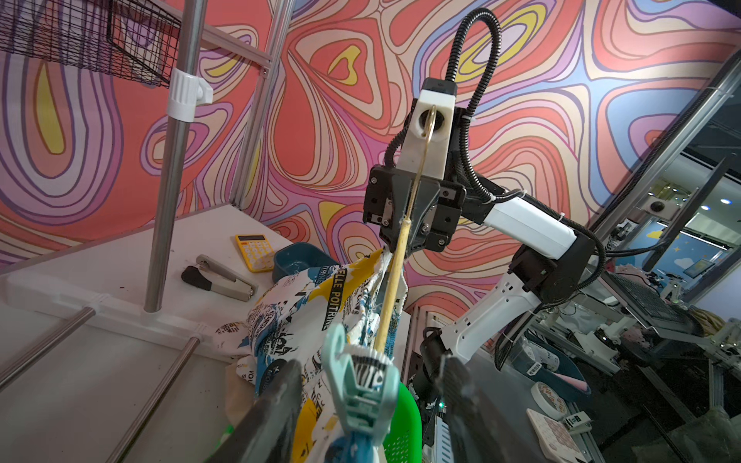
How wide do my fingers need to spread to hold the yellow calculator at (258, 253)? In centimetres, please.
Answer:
8.3
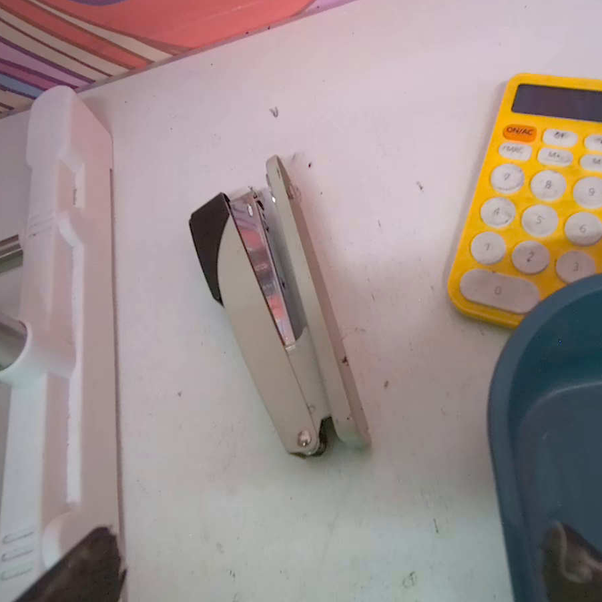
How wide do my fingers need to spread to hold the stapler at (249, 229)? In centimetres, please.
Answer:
4.9
